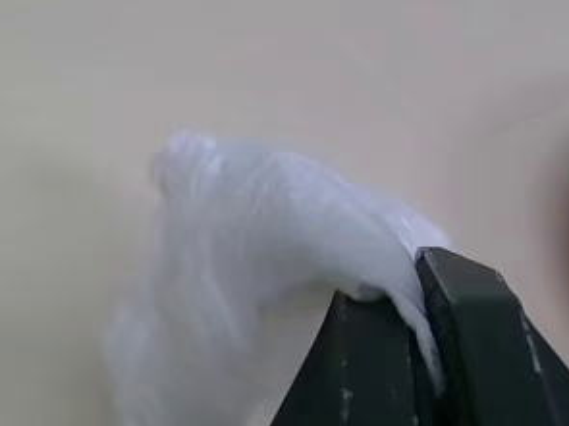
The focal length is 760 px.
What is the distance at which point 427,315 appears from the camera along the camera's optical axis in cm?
7.7

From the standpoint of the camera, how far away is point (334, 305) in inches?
3.13

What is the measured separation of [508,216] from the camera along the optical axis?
19.5cm

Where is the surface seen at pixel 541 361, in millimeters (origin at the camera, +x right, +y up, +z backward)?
(23, -14, -68)

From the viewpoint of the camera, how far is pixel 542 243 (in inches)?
7.43

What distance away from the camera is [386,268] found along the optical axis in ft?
0.268

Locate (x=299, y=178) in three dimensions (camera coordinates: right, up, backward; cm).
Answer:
(0.2, 0.4, -9.9)

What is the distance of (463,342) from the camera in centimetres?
6.9

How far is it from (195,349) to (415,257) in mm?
37

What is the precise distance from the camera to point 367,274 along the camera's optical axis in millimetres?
82

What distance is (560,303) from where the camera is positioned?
174 millimetres

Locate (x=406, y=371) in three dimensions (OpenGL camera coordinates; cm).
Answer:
(1.1, -1.5, -7.0)

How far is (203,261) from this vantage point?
10.4cm
